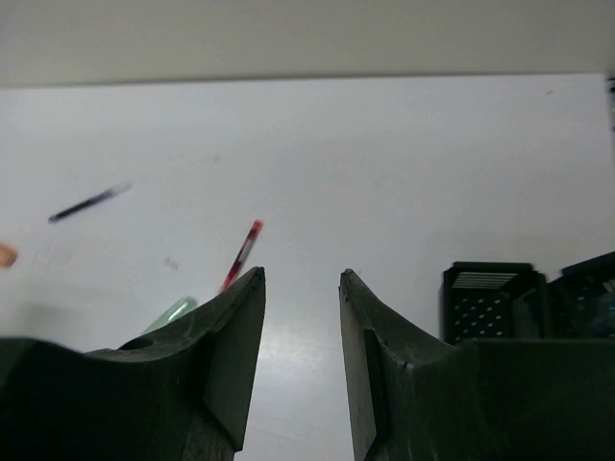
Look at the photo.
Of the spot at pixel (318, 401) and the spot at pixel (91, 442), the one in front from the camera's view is the spot at pixel (91, 442).
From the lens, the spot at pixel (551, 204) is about 44.4 cm away.
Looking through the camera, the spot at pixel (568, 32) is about 43.6 cm away.
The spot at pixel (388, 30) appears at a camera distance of 47.2 cm.
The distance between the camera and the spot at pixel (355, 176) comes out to 51.0 cm.
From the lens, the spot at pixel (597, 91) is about 47.9 cm away.
